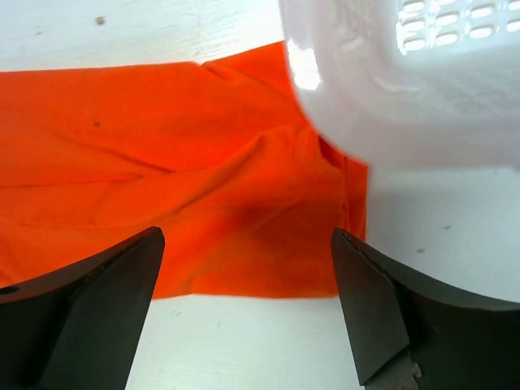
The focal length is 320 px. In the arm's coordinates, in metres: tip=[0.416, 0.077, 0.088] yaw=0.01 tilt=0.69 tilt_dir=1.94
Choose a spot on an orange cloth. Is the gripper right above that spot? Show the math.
Orange cloth: at (206, 153)
Spot straight below the gripper: (280, 199)
Error right in the image ≈ -0.052 m
Error up in the image ≈ 0.030 m
Image right, in the arm's axes = (cos(yaw), sin(yaw)) = (cos(0.01), sin(0.01)) = (1.000, 0.010)
Image up, in the arm's axes = (-sin(yaw), cos(yaw)) = (-0.010, 1.000)
Move = error right × image right + error up × image up = -0.052 × (1.000, 0.010) + 0.030 × (-0.010, 1.000) = (-0.052, 0.029) m
Target = tip + move = (0.416, 0.077) + (-0.052, 0.029) = (0.364, 0.106) m
Distance to move = √((-0.052)² + 0.029²) = 0.060 m
Lined up (within 0.02 m)? 0.060 ≥ 0.02, so no
